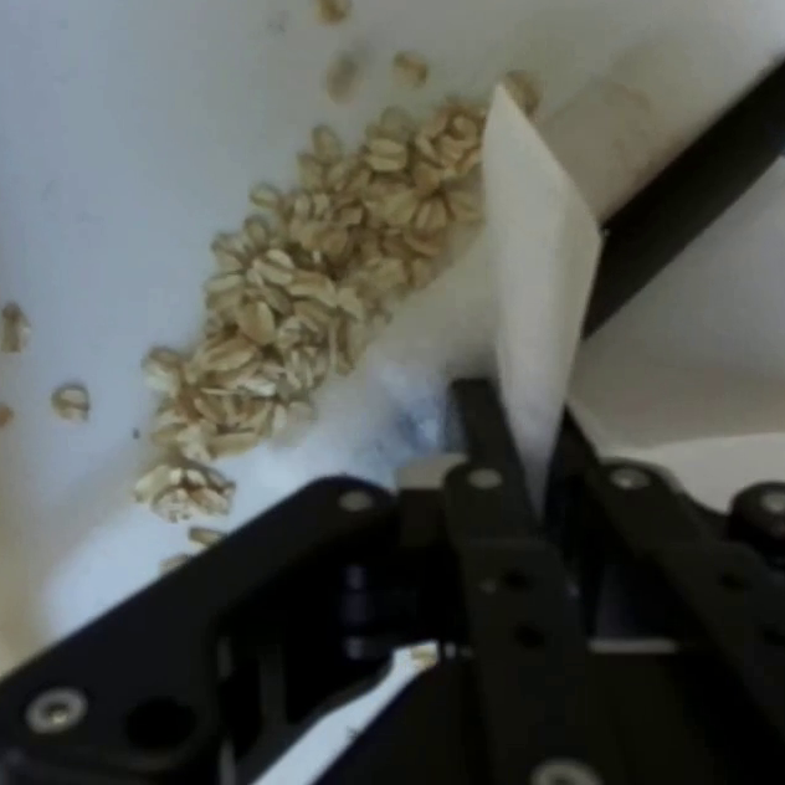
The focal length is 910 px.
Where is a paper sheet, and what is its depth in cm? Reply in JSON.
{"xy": [544, 224], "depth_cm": 15.9}
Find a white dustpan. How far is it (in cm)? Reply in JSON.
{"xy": [14, 99], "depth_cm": 17.6}
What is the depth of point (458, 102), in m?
0.184
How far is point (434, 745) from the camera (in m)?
0.083
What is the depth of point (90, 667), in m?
0.090
